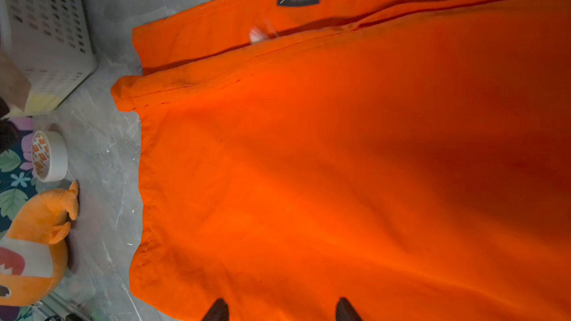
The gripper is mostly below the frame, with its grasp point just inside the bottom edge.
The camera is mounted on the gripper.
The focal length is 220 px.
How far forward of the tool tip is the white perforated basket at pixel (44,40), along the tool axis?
Estimated 266 mm.
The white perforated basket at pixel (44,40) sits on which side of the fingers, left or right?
From what I can see, left.
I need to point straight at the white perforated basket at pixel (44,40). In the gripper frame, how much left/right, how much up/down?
You'd move 293 mm to the left and 110 mm up.
